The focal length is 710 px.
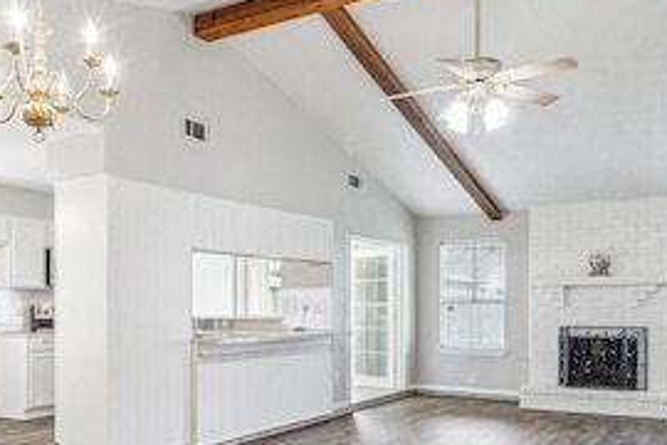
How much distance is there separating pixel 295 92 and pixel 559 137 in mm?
2607

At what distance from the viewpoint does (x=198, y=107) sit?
5866mm

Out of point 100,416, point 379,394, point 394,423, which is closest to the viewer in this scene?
point 100,416

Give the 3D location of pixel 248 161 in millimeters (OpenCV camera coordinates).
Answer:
(-792, -515, 6404)

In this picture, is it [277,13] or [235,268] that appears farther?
[235,268]

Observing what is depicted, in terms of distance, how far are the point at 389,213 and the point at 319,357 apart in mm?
2566

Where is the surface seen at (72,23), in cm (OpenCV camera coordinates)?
(-181, -134, 487)

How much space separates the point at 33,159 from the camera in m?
6.05

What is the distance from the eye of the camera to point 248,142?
253 inches

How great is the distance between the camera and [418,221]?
975cm

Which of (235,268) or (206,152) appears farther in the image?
(235,268)

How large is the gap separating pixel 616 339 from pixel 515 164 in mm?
2327

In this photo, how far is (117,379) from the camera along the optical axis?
189 inches

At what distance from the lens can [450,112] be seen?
4630 mm

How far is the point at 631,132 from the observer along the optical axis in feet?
23.2

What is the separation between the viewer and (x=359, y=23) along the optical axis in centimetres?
596

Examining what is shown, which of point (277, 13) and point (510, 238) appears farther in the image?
point (510, 238)

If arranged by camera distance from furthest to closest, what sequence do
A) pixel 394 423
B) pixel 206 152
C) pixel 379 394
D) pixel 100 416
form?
pixel 379 394 > pixel 394 423 > pixel 206 152 > pixel 100 416

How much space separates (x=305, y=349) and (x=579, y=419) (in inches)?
121

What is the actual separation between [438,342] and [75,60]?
20.2 feet

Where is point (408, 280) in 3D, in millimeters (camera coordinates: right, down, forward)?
(951, 808, 9426)

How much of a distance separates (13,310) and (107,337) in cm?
310

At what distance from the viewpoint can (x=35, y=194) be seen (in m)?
7.51
